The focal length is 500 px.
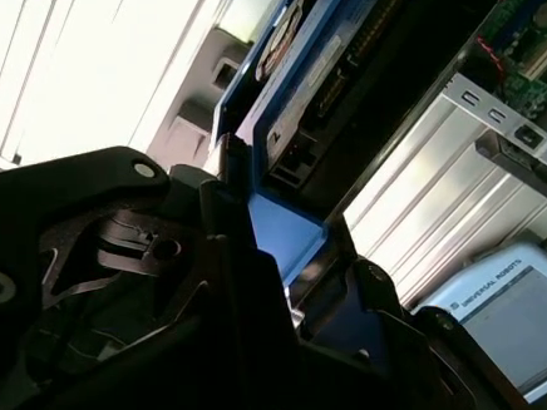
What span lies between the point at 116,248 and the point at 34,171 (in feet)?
0.079

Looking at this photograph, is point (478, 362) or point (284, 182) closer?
point (478, 362)

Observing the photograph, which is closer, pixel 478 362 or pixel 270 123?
pixel 478 362

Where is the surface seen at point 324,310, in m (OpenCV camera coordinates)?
(0.013, 0.027, 0.126)

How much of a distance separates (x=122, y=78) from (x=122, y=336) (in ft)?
4.526

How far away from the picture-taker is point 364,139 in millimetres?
130

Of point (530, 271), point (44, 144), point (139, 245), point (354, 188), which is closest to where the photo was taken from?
point (139, 245)

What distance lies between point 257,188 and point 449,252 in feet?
1.665

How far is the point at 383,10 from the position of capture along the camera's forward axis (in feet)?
0.387

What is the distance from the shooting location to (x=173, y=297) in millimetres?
102

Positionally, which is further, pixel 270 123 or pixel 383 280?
pixel 270 123

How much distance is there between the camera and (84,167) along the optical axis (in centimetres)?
9.8

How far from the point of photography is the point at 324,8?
0.142 m

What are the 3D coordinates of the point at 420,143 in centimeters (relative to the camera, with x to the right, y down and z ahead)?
(15.0, -6.2, 52.3)

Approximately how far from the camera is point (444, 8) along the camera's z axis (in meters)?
0.115

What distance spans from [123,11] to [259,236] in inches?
15.59

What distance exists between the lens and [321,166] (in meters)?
0.133

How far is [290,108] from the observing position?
0.473ft

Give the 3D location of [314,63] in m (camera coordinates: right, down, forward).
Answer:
(0.011, -0.039, 0.140)

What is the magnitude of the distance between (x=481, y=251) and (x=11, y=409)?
593 millimetres

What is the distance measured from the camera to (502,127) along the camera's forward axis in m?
0.331

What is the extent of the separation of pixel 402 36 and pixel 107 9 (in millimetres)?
405

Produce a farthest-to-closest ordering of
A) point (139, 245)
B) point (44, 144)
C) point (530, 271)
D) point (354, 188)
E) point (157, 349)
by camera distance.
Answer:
point (530, 271) > point (44, 144) > point (354, 188) > point (139, 245) > point (157, 349)
